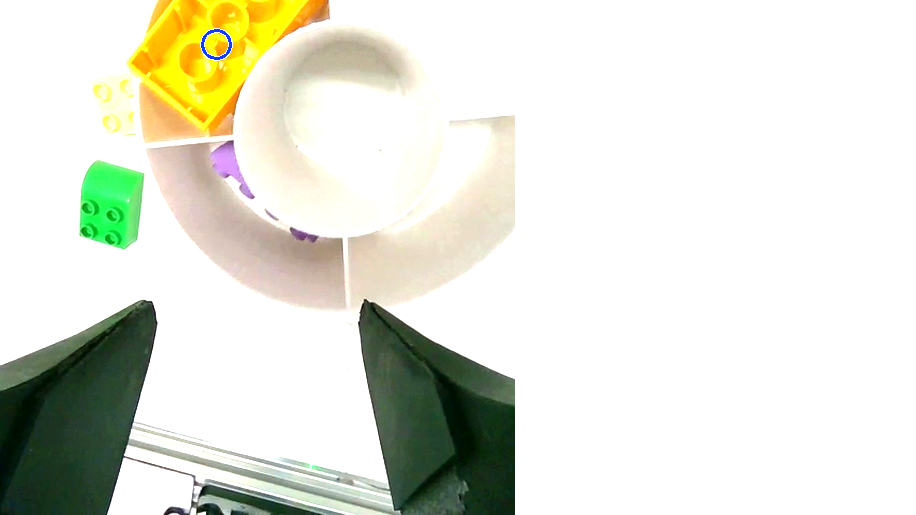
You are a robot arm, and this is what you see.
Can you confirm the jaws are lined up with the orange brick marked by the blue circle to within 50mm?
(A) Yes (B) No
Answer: (B)
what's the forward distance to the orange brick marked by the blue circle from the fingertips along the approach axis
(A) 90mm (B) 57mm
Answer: (B)
